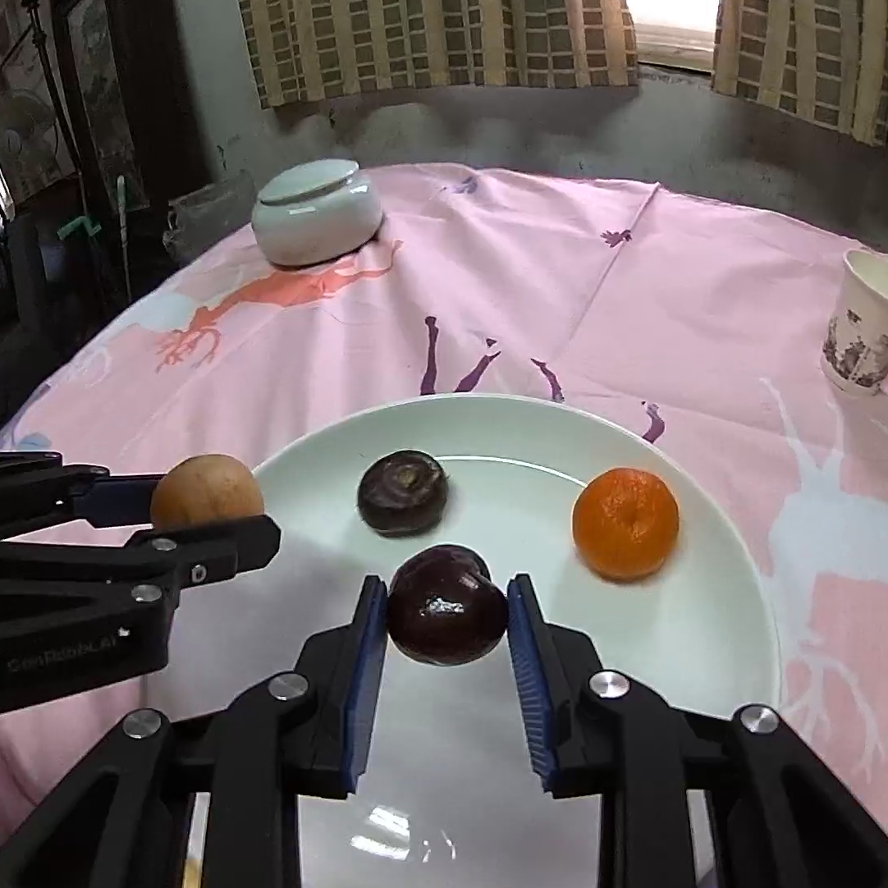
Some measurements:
Comparing the big orange seen at [628, 514] with the dark round fruit seen at [446, 606], the longer one in reality is the big orange.
In the image, the dark round fruit seen at [446, 606] is, relative to the big orange seen at [628, 514], on the left.
versus the dark round fruit seen at [446, 606], the big orange seen at [628, 514] in camera depth: farther
